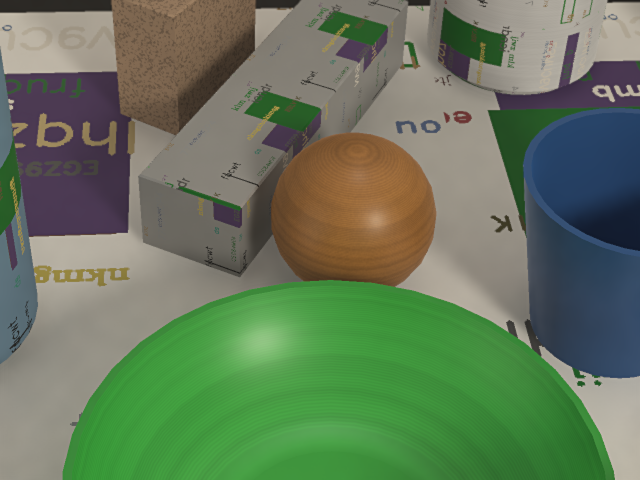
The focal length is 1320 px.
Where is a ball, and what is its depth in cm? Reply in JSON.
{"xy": [353, 211], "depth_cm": 50.1}
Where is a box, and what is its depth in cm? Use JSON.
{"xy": [267, 127], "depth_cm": 56.7}
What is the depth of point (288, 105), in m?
0.58
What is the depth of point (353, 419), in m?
0.49
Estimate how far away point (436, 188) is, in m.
0.60
